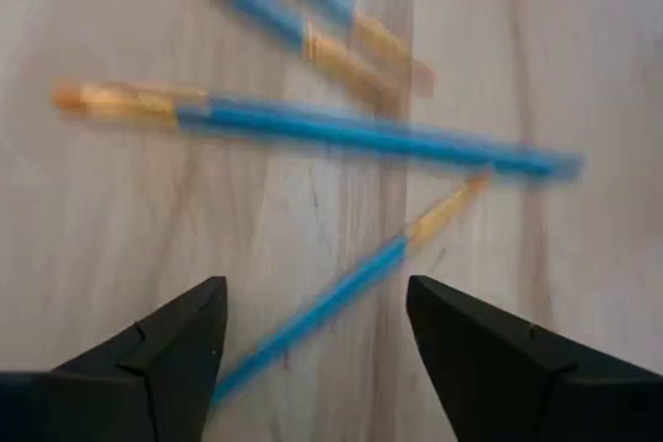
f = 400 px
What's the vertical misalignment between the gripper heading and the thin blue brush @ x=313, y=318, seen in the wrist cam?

10 mm down

